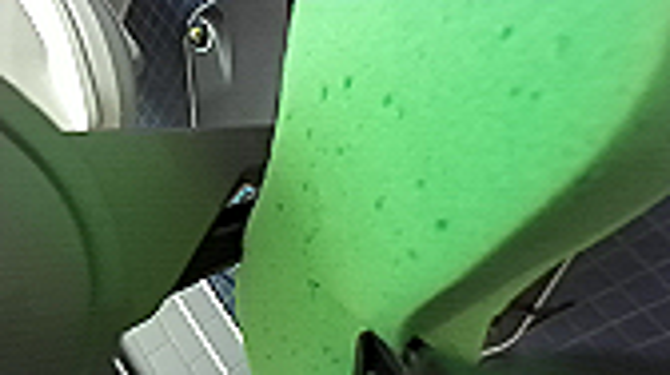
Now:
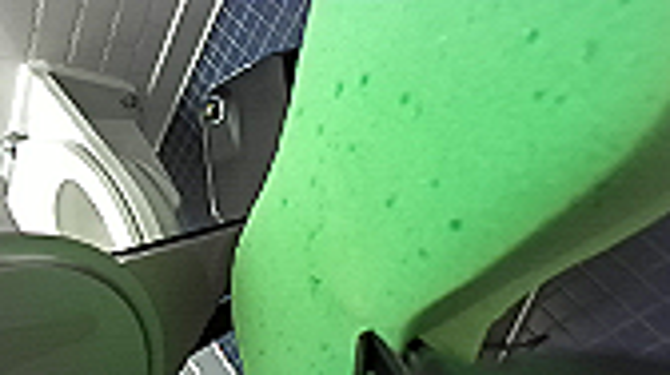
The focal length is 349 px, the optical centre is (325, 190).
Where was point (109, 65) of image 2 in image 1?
out of view
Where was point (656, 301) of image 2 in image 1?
out of view
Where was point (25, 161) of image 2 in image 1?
out of view
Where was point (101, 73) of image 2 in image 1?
out of view
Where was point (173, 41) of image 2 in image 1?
out of view
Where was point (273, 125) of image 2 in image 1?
[272, 53]
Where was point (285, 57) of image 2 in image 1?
out of view
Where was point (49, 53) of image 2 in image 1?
out of view
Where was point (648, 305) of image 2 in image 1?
out of view
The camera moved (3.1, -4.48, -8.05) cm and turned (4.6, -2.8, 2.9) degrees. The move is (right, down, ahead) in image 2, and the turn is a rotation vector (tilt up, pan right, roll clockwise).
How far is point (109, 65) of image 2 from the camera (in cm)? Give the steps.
Same point in image 1: out of view, so can't triangulate
Depth by eye ≈ 95.6 cm
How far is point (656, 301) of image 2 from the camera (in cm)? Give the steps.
Same point in image 1: out of view, so can't triangulate
Depth by eye ≈ 48.8 cm
